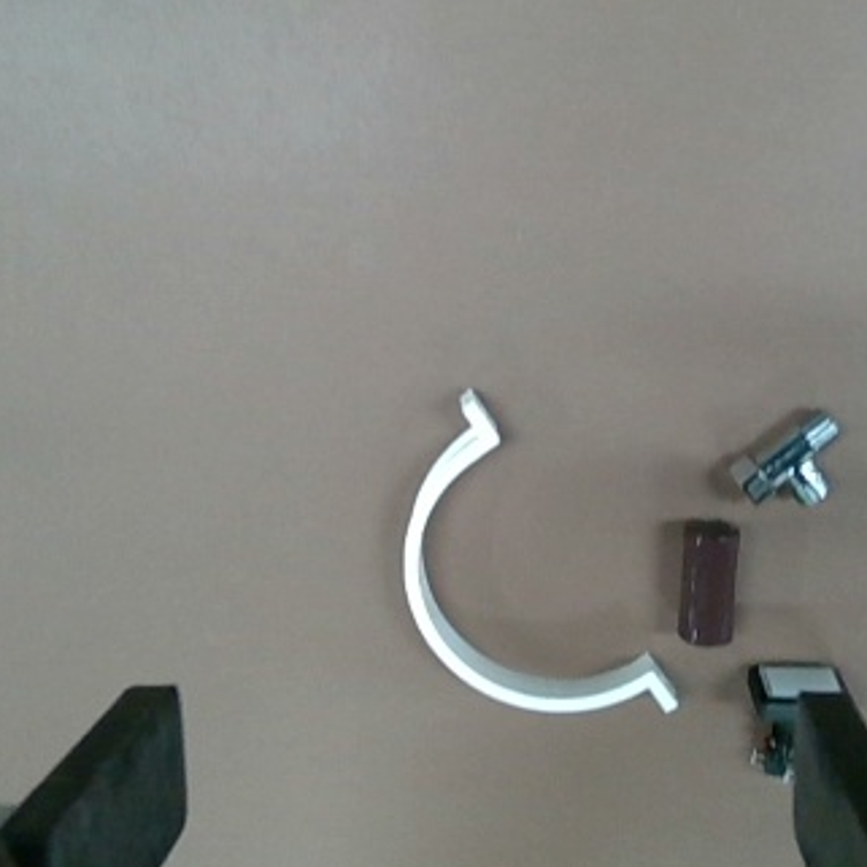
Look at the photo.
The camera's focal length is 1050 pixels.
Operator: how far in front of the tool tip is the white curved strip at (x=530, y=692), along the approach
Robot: Around 38.0 cm
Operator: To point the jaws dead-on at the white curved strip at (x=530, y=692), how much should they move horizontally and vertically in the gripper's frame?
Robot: 0.3 cm to the left, 15.1 cm down
